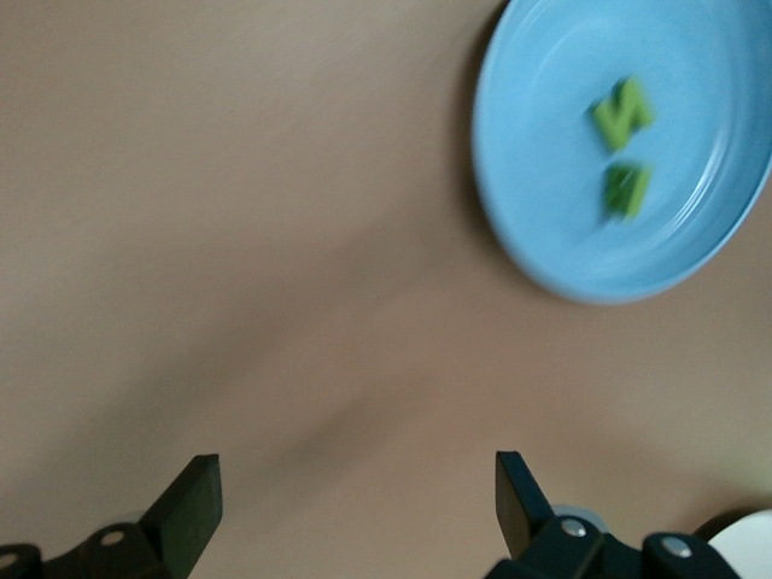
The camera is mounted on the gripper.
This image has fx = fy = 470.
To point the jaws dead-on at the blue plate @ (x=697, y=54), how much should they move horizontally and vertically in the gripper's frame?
It's 19.2cm to the right and 18.4cm up in the gripper's frame.
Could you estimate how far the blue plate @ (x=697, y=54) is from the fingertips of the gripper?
29.4cm from the fingertips.
